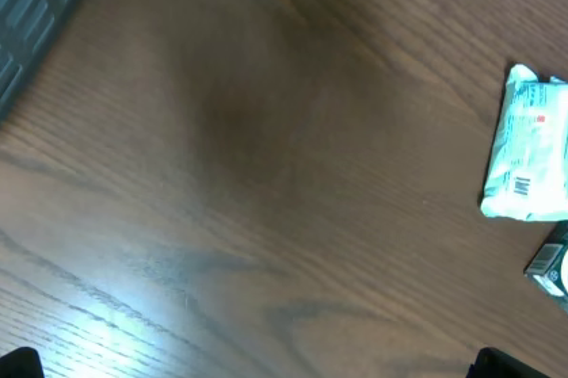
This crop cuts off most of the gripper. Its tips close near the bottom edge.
(1) Relative to my fingertips, how far to the side is the chip bag at (534, 193)?
A) right by 8.7 in B) left by 8.7 in
Solution: A
(2) i need the depth for the chip bag at (534, 193)
A) 13.5 in B) 4.8 in C) 8.1 in
Solution: A
